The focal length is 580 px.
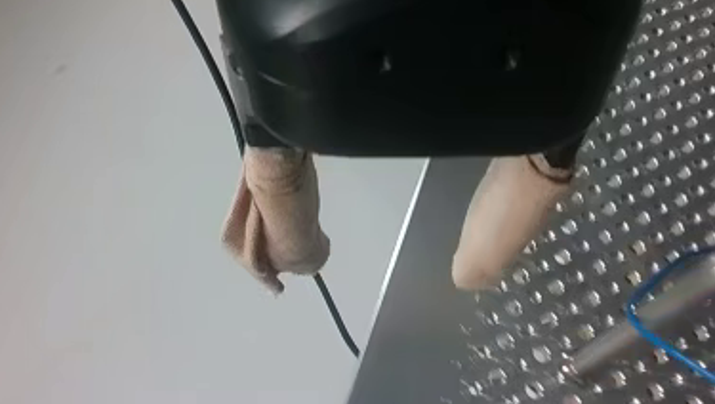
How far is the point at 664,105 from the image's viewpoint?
388mm

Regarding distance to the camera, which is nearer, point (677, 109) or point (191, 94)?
point (677, 109)

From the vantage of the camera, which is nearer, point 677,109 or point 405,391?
point 405,391

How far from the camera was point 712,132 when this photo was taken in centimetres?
37.7

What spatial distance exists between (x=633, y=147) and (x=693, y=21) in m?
0.123

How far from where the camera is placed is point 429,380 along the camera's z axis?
313 mm

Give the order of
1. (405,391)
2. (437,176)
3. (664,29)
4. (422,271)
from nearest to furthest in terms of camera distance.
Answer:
(405,391)
(422,271)
(437,176)
(664,29)

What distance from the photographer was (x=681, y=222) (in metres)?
0.350

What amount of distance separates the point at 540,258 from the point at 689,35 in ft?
0.698

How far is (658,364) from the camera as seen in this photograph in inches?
12.30

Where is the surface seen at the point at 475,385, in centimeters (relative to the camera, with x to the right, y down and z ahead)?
(6.4, 9.9, 31.0)

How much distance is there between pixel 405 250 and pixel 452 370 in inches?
2.94

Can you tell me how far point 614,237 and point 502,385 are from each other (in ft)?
0.377

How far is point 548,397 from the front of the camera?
0.307 meters

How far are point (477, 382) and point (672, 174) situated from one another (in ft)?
0.602

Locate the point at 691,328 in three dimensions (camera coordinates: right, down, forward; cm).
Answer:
(18.6, 7.1, 32.1)

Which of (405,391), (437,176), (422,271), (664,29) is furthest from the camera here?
(664,29)

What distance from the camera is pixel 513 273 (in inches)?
13.31

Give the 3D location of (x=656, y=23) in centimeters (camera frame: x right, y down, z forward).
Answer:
(21.7, -12.9, 42.1)

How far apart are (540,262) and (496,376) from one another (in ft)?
0.240

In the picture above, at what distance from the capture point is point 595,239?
1.136 ft

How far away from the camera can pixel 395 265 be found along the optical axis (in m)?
0.344

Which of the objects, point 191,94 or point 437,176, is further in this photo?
point 191,94
